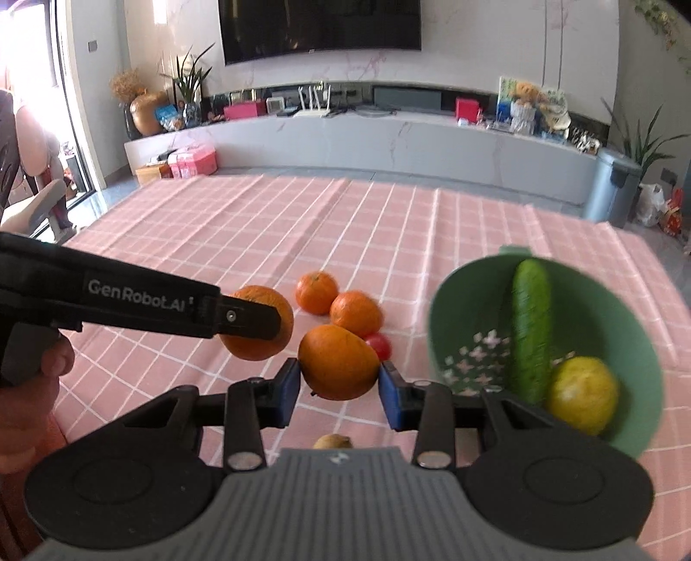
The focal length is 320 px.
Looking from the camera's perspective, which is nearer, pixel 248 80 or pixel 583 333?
pixel 583 333

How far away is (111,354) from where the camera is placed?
28.1cm

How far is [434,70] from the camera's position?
1.411 m

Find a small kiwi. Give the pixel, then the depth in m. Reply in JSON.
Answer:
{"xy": [332, 440], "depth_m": 0.196}

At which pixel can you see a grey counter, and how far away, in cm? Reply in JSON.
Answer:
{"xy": [389, 142], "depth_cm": 154.5}

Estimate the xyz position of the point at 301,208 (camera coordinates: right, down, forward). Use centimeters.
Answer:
(-6.2, -13.0, 49.8)

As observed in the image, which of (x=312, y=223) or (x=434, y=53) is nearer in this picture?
(x=312, y=223)

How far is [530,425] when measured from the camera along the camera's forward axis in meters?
0.068

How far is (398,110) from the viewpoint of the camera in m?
1.642

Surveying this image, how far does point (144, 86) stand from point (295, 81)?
1.329 meters

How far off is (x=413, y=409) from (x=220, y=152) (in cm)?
213.4

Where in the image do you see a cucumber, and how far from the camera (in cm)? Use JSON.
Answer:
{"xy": [528, 328], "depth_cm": 21.0}

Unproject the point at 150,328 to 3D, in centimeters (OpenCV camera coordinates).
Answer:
(-5.6, 1.1, 8.2)

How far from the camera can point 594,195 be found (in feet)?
3.676

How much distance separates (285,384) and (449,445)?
0.185 feet

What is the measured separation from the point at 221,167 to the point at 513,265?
2.066 m

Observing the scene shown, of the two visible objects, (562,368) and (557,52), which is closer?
(562,368)

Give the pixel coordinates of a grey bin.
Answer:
(613, 190)

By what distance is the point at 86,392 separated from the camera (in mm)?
241

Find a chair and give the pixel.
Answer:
(30, 173)

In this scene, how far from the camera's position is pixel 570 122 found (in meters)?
1.247

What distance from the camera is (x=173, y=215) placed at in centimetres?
52.2

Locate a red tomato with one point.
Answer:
(380, 345)
